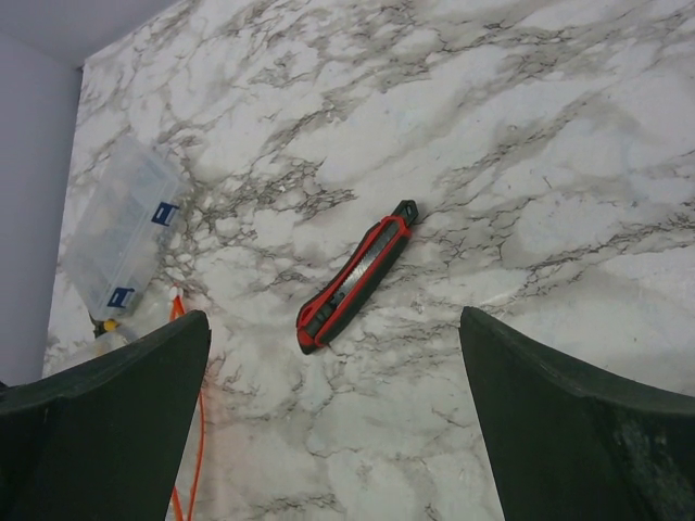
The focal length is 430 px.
Q: Say the depth of point column 50, row 316.
[A] 235 mm
[B] 653 mm
[C] 331 mm
[D] 465 mm
A: B
Q: Say the depth of point column 412, row 236.
[A] 223 mm
[B] 354 mm
A: B
Q: Say the depth of point column 586, row 308.
[A] 163 mm
[B] 280 mm
[C] 95 mm
[D] 482 mm
A: B
